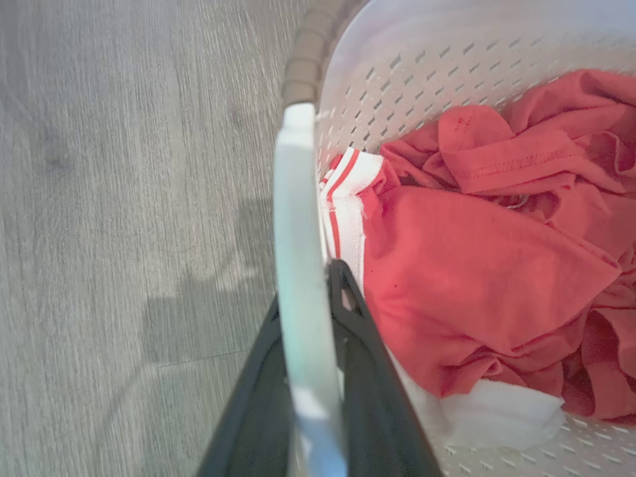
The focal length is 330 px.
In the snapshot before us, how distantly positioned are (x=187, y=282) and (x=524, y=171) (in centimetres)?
23.0

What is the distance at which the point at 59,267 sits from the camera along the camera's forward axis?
0.238 m

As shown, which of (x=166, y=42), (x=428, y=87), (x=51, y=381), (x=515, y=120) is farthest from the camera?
(x=166, y=42)

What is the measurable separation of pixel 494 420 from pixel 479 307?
0.064 meters

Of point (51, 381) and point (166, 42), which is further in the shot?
point (166, 42)

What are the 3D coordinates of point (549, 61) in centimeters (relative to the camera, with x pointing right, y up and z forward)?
(12.4, 9.5, 16.4)

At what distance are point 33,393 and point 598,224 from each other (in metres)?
0.384

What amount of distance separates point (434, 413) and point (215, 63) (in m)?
0.293

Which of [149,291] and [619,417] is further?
[149,291]

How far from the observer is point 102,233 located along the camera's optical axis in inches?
9.52

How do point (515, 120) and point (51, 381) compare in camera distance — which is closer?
point (515, 120)

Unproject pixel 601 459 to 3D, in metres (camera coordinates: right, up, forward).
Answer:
(0.152, -0.119, 0.165)

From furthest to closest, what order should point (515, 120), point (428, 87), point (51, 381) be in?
point (51, 381) → point (515, 120) → point (428, 87)

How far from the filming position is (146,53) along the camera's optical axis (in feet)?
0.840

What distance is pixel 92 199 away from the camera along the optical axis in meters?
0.243

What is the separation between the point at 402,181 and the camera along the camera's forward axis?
197 millimetres

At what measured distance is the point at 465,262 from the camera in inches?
6.97

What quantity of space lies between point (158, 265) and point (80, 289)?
0.186ft

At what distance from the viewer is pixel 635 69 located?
168 mm

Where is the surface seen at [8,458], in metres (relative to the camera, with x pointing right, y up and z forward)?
(-0.217, -0.155, 0.225)

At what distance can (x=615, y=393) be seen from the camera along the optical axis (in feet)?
0.579

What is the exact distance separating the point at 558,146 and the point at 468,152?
0.047 metres

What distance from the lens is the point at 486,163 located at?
0.569 feet
